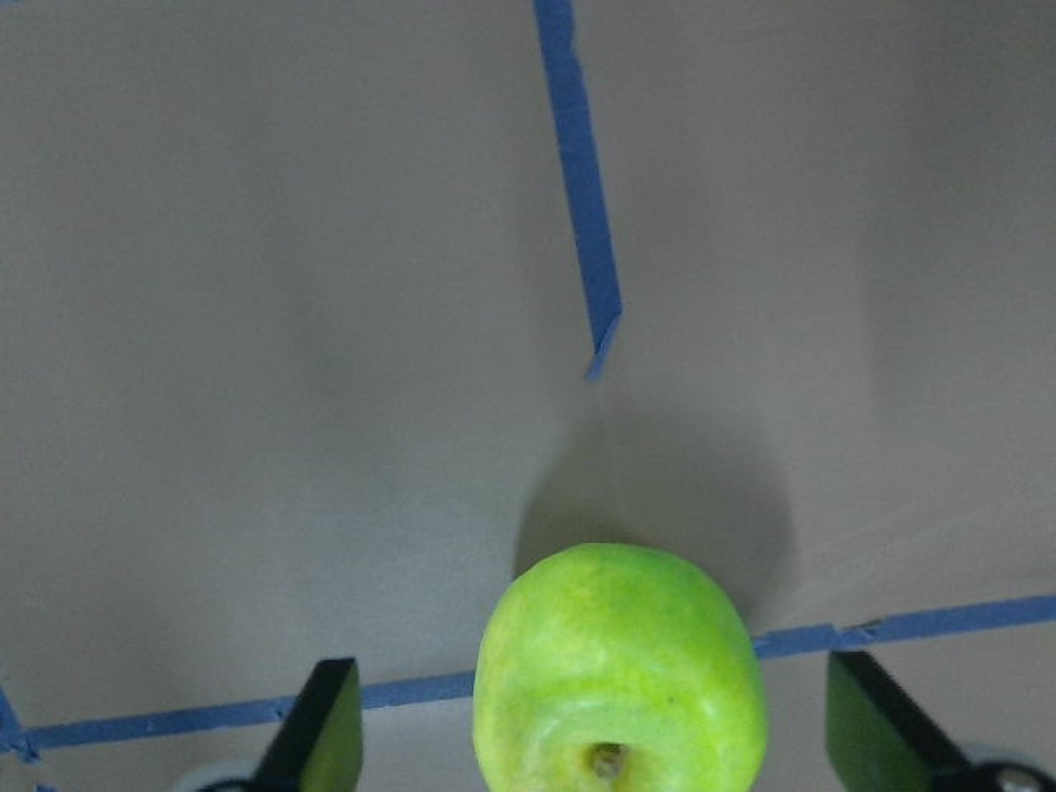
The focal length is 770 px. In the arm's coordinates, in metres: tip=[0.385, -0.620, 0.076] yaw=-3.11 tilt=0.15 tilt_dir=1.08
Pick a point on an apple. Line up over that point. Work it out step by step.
Apple: at (617, 683)
Going straight down, the gripper lands at: (588, 599)
Error right in the picture ~ 0.007 m
Error up in the picture ~ -0.014 m
Picture right, in the arm's axes = (cos(yaw), sin(yaw)) = (cos(-3.11), sin(-3.11)) = (-1.000, -0.032)
Picture up, in the arm's axes = (-sin(yaw), cos(yaw)) = (0.032, -1.000)
Move = error right * picture right + error up * picture up = 0.007 * (-1.000, -0.032) + (-0.014) * (0.032, -1.000) = (-0.007, 0.014) m
New position = tip + move = (0.385, -0.620) + (-0.007, 0.014) = (0.378, -0.606) m
Length of the move = sqrt((-0.007)**2 + 0.014**2) = 0.016 m
Lined up before the move (within 0.02 m)? 0.016 < 0.02, so yes
